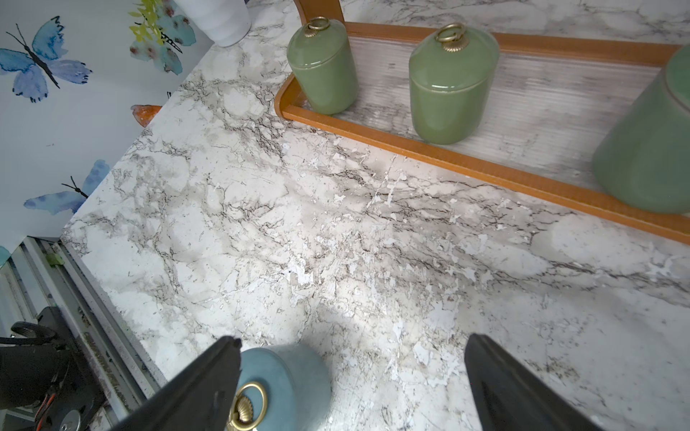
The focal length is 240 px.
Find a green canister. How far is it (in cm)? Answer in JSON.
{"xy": [454, 59], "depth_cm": 20.0}
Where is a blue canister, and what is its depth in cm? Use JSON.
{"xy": [281, 400], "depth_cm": 16.0}
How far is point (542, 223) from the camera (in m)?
0.227
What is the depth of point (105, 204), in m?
0.435
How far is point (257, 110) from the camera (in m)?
0.410
